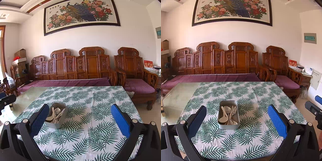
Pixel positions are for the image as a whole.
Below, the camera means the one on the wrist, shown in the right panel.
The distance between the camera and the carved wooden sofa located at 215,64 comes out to 4.8 feet.
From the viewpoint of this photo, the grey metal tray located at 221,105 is 1.7 feet away.
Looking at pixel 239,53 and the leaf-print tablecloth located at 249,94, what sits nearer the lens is the leaf-print tablecloth located at 249,94.
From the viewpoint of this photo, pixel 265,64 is 5.2 feet away.
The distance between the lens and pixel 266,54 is 5.0 feet.
